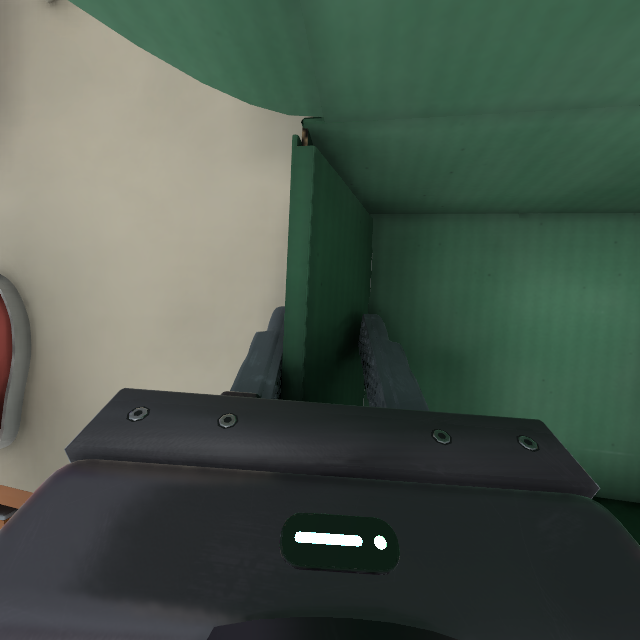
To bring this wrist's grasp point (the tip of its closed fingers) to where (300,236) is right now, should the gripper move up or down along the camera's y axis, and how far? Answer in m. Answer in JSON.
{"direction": "up", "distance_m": 0.034}

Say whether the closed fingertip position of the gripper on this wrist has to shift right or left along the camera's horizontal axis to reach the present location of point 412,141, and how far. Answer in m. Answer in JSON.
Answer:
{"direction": "right", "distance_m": 0.032}

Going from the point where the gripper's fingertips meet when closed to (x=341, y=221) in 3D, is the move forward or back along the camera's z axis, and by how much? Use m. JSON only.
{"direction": "back", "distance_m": 0.030}

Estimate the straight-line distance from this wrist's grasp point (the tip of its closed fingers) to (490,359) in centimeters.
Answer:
10.1

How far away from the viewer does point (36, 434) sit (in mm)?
239

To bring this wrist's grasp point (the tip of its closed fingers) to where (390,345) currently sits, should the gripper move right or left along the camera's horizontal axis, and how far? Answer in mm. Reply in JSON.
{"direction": "right", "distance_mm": 27}

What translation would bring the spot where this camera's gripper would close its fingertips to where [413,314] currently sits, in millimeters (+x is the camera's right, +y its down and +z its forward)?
(54, -7, 19)

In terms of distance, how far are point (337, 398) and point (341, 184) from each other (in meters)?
0.100

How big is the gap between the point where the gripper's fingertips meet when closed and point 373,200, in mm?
75

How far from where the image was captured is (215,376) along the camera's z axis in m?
0.211

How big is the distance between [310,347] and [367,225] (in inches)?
3.63

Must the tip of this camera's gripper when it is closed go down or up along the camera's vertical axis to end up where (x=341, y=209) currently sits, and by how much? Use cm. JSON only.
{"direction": "up", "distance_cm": 5.3}

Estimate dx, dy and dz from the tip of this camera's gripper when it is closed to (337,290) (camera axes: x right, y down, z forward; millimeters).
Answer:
(4, -17, -29)

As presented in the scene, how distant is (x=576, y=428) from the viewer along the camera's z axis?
0.554 feet

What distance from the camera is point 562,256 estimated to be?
0.167 m

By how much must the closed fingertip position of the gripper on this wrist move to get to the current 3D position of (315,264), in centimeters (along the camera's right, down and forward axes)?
(-0.6, -2.5, -5.1)

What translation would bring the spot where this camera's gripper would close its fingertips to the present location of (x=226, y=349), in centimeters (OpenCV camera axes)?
(-7.0, 1.8, 4.5)

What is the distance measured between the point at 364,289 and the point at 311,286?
69mm

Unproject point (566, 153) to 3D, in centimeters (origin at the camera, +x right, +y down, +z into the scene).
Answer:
(9.6, -6.5, 11.5)

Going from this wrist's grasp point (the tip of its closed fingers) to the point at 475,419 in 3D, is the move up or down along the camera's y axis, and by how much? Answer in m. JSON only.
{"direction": "down", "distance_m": 0.022}
